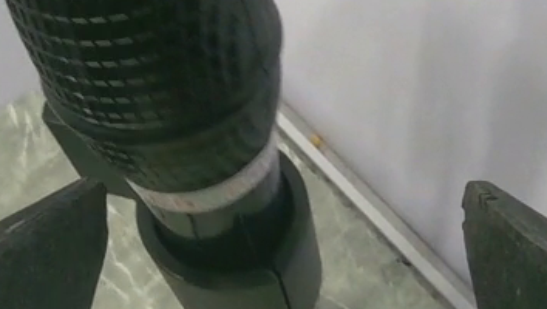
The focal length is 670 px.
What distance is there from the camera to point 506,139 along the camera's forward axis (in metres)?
0.364

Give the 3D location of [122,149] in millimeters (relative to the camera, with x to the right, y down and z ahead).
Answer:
(-26, -1, 120)

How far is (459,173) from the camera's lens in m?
0.426

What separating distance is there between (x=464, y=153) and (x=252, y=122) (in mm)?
309

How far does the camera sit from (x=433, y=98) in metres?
0.402

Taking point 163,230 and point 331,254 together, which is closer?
point 163,230

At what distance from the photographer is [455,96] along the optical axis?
381mm

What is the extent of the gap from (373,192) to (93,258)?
0.418 m

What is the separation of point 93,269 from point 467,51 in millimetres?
257

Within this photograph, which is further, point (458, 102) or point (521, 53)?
point (458, 102)

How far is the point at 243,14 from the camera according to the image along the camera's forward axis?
10.8 cm

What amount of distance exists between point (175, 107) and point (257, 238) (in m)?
0.058

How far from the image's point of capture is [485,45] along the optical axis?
1.085 ft

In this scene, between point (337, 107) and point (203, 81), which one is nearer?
point (203, 81)

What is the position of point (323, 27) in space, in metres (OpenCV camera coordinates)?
(0.036, -0.091, 0.470)

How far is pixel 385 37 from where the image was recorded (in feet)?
1.339

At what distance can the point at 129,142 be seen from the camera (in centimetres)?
11.8

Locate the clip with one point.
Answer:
(235,260)
